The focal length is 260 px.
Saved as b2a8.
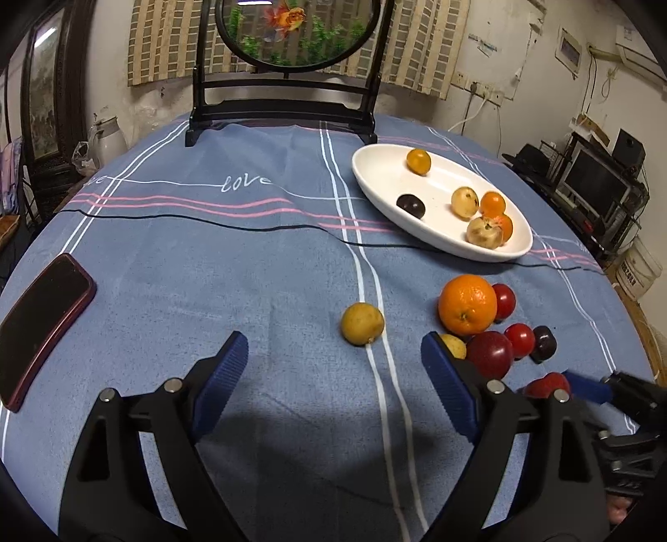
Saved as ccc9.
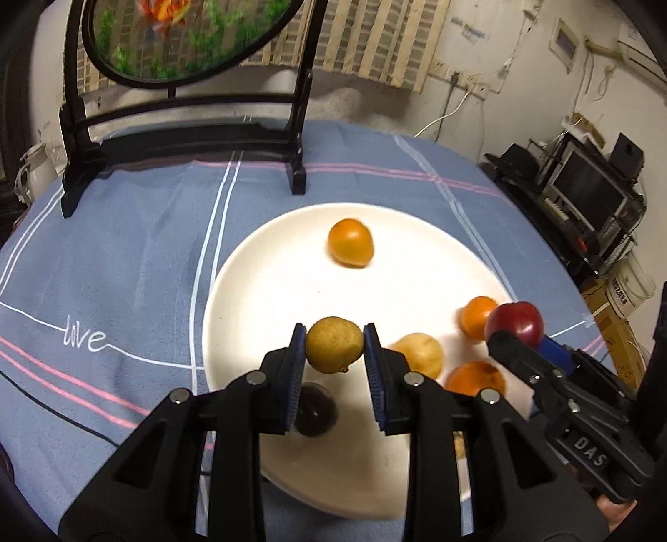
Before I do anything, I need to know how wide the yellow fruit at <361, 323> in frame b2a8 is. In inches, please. 1
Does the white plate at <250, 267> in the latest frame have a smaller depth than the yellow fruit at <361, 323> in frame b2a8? No.
